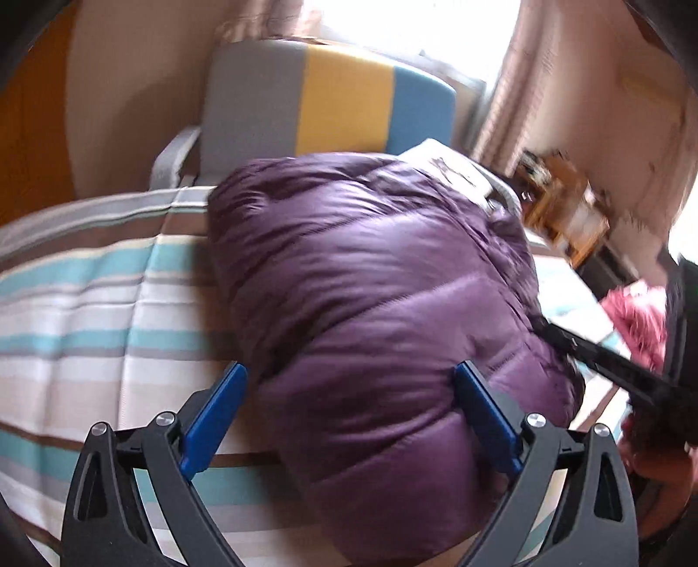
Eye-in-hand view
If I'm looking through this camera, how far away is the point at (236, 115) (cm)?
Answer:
76.5
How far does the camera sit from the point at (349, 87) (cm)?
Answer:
83.7
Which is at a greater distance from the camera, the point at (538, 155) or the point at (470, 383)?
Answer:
point at (538, 155)
